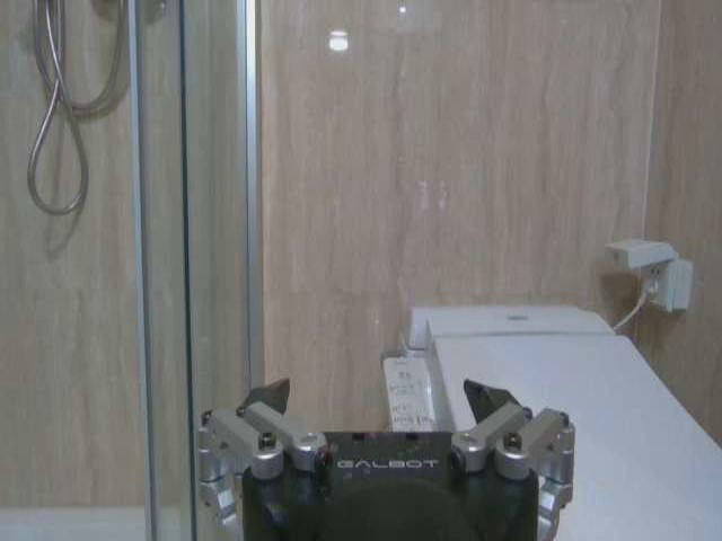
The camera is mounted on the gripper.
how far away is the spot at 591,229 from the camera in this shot 1.036 m
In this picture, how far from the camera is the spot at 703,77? 0.873 m
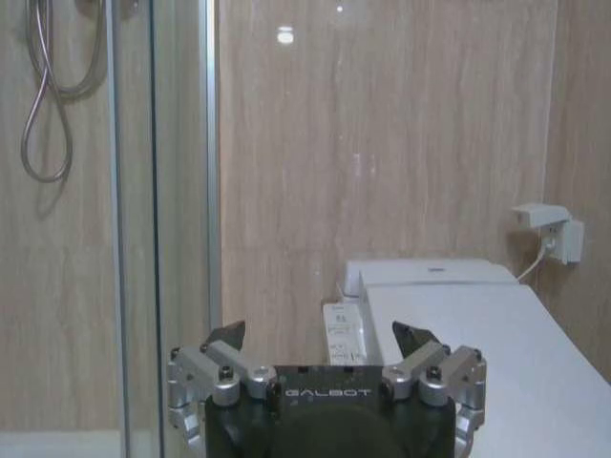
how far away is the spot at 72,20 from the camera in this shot 0.936 m
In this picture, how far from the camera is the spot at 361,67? 0.987 m
